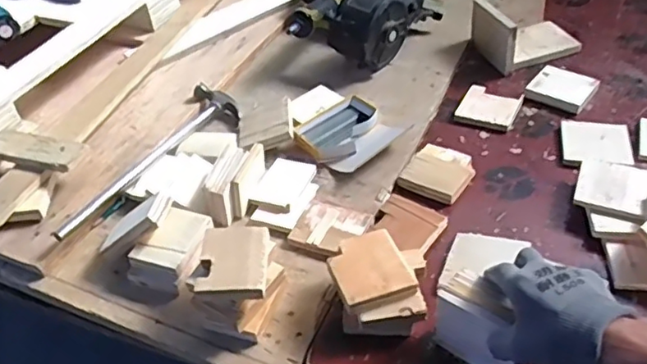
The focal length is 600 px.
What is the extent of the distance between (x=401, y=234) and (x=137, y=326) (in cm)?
33.7

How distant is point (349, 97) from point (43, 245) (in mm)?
489

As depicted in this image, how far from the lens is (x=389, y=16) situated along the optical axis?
982mm

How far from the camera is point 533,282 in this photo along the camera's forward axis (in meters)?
0.52

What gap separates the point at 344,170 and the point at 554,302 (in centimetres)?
41.1

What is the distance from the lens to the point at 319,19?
99.4 centimetres

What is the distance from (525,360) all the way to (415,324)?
0.17m

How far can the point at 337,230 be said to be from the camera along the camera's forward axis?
761 mm

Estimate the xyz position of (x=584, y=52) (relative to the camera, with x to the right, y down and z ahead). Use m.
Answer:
(0.464, -0.232, 1.070)

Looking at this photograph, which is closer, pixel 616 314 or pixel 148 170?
pixel 616 314

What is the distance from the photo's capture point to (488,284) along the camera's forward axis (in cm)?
59.6

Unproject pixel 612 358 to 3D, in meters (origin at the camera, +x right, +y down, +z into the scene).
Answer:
(0.220, 0.135, 0.457)

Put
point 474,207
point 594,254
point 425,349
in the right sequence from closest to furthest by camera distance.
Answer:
point 425,349
point 594,254
point 474,207

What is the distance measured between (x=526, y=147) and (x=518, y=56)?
0.28m

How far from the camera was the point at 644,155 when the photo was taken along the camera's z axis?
0.86 m

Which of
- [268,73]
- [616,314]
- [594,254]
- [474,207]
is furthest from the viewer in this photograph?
[268,73]

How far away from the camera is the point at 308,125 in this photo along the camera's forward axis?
93.1 cm

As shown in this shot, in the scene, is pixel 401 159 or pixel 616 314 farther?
pixel 401 159

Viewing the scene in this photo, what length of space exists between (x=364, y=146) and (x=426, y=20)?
356 millimetres

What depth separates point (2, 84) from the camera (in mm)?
878

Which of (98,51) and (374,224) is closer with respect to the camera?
(374,224)

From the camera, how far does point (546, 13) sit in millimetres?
1121

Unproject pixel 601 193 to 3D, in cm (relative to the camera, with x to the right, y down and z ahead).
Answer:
(35.2, 1.4, 76.1)
